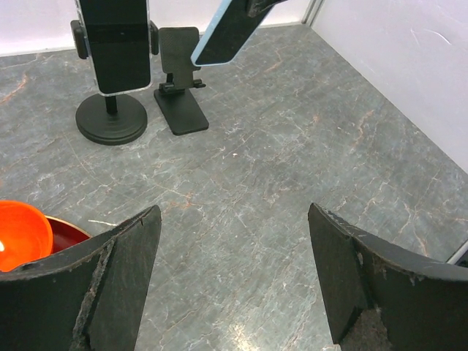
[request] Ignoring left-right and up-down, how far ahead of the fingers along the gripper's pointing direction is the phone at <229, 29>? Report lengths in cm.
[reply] It's 32.1 cm.
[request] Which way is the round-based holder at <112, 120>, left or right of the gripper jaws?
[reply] Pretty sure it's left.
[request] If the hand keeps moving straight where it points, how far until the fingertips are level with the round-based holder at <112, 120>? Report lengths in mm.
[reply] I'd say 289 mm.
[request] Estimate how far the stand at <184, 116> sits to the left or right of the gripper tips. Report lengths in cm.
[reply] For the stand at <184, 116>: 9.6 cm left.
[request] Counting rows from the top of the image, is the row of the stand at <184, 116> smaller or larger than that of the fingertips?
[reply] The row number is smaller for the stand at <184, 116>.
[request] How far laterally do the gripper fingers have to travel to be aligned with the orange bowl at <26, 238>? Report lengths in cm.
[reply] Should be 24.6 cm left.
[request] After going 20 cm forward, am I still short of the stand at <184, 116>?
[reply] yes
